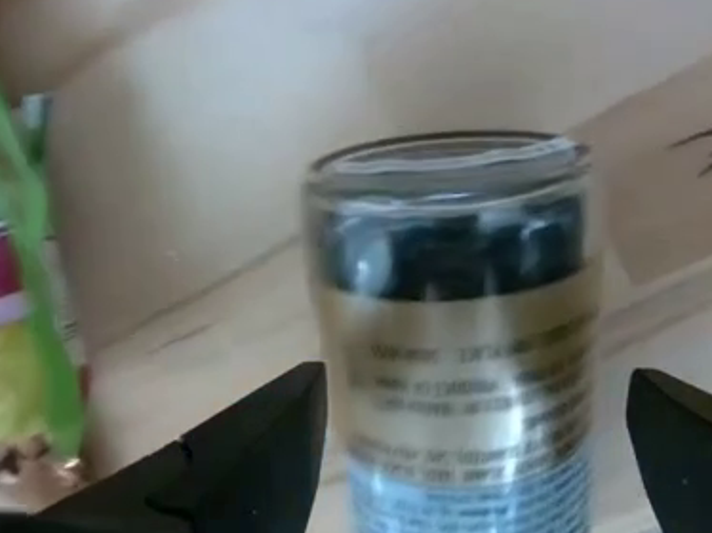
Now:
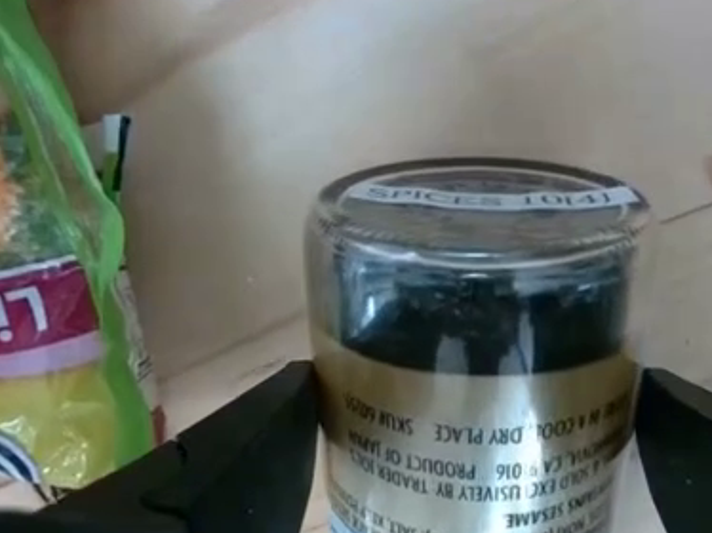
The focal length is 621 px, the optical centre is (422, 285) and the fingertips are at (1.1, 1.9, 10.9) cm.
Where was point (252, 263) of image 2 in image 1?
[172, 237]
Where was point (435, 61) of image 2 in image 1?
[337, 48]
